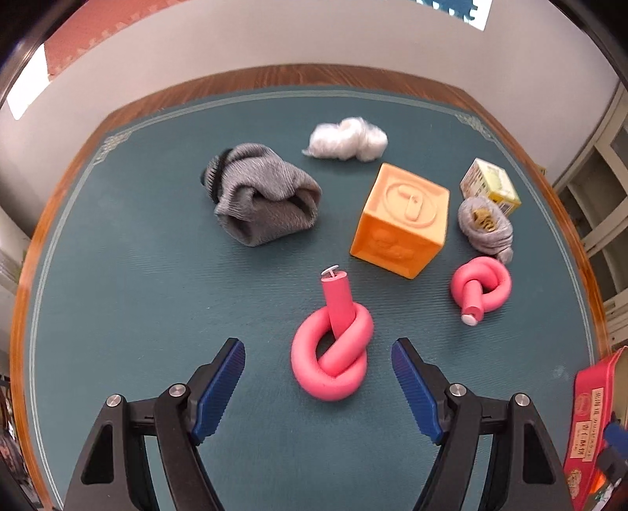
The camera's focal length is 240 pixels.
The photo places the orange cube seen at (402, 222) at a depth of 140mm.
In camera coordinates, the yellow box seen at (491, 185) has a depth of 176mm.
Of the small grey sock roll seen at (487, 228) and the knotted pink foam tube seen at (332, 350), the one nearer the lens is the knotted pink foam tube.
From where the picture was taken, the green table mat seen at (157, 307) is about 159mm away.
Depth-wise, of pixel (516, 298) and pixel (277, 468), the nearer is pixel (277, 468).
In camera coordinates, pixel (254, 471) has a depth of 118mm.
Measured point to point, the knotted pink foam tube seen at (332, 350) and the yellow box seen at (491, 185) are 209mm apart.
